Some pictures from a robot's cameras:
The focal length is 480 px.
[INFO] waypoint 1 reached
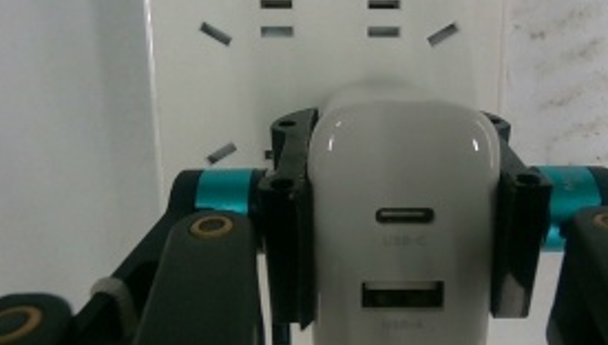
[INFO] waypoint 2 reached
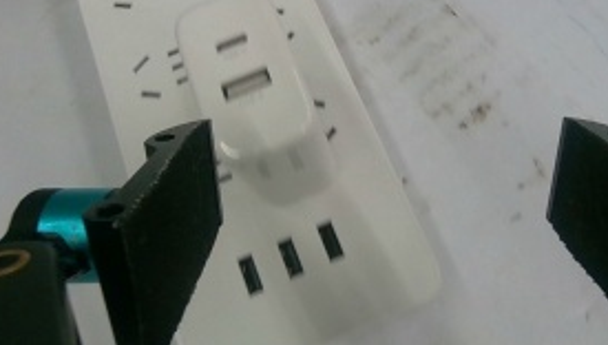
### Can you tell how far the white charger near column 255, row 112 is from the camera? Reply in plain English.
Its depth is about 0.172 metres.

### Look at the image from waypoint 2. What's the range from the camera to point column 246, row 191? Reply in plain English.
I'd say 0.165 metres.

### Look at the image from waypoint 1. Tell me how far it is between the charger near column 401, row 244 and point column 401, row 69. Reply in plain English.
Roughly 0.048 metres.

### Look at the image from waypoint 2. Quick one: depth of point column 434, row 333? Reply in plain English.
Around 0.170 metres.

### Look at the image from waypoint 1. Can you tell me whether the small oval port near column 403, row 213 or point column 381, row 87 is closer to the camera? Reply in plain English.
The small oval port near column 403, row 213 is the nearer one.

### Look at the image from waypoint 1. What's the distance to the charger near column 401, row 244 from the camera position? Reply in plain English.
It's roughly 0.084 metres from the lens.

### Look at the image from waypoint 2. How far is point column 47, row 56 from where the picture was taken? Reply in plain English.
Point column 47, row 56 sits about 0.230 metres away.

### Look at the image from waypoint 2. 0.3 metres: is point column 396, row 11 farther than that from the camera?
nope

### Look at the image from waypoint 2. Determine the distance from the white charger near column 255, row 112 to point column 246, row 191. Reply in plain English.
About 0.029 metres, straight-line.

